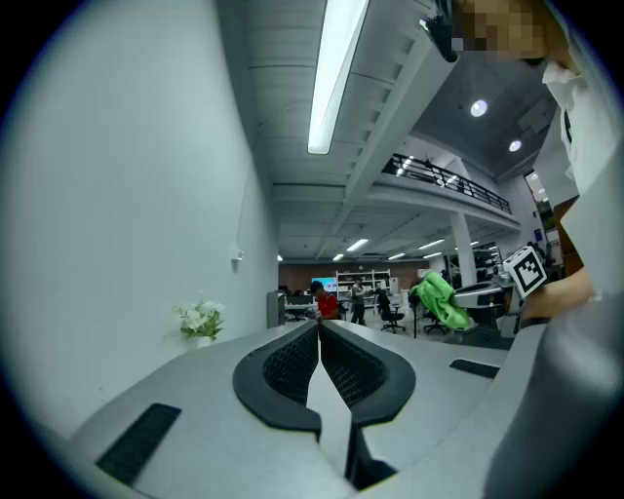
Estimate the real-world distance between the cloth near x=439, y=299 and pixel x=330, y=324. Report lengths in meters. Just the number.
0.27
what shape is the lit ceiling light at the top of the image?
It's a long, narrow rectangle.
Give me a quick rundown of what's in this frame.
A wide fisheye view of an open office or lab with a grey surface and black gripper jaws up front, flowers by the left wall, a person at the right edge, and people and chairs in the background.
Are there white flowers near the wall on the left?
Yes, there's a bunch of white flowers with green leaves there.
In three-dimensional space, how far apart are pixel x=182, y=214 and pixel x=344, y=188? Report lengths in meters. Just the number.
2.28
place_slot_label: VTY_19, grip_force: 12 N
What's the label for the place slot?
The place slot label is VTY_19.
